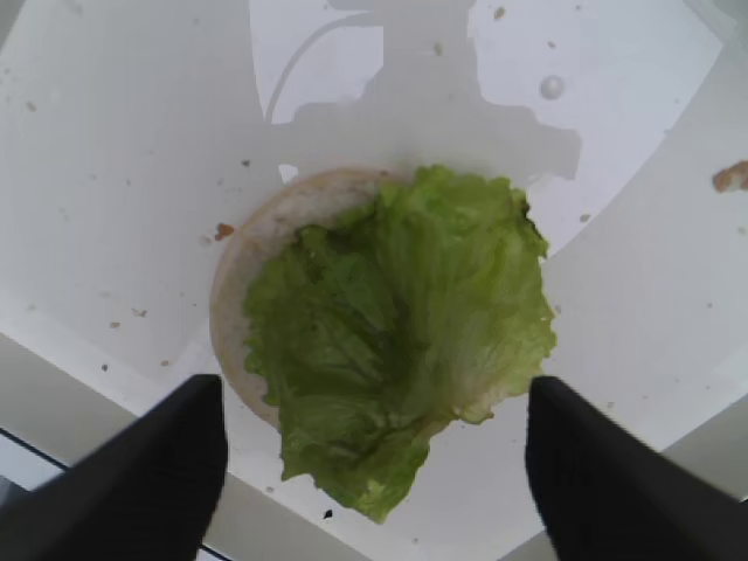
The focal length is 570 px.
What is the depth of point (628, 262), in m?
0.167
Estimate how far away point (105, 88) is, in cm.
15.5
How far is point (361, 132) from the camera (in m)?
0.156
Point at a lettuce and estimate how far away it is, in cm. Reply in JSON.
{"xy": [401, 318], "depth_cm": 14.1}
